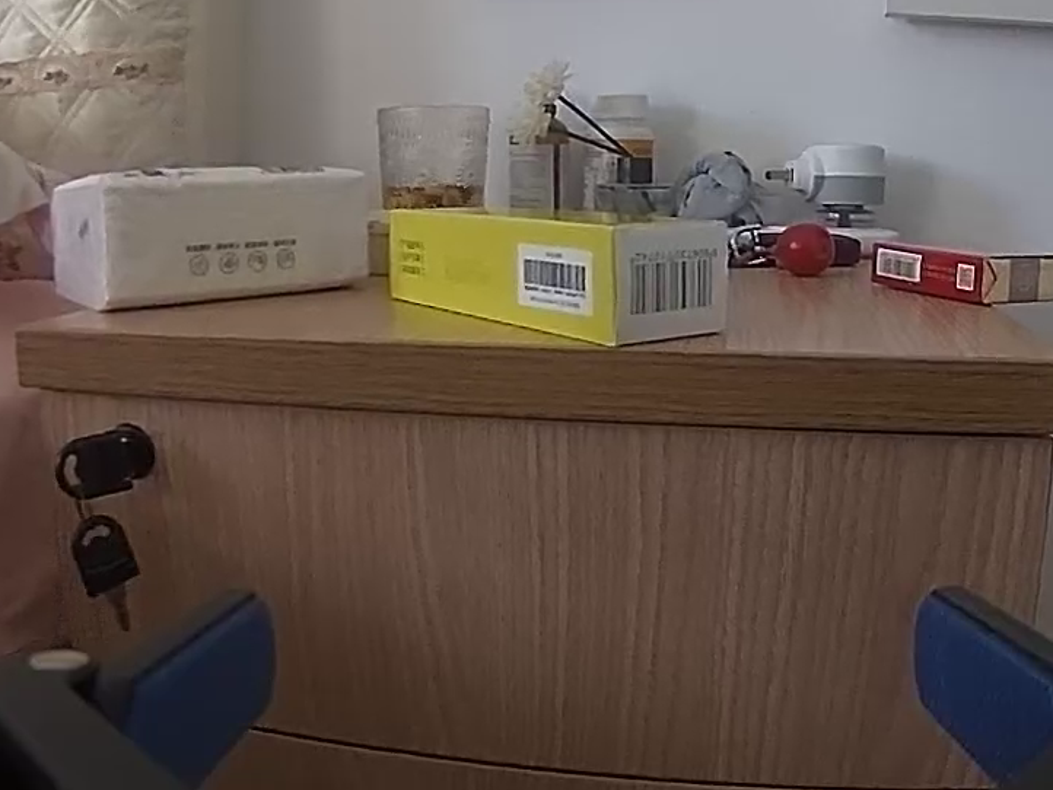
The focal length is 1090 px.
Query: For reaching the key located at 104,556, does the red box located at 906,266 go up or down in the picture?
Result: down
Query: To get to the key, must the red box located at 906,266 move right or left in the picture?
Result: left
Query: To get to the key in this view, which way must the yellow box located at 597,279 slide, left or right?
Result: left
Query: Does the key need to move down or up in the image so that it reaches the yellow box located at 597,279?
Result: up
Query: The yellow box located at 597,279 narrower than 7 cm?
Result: yes
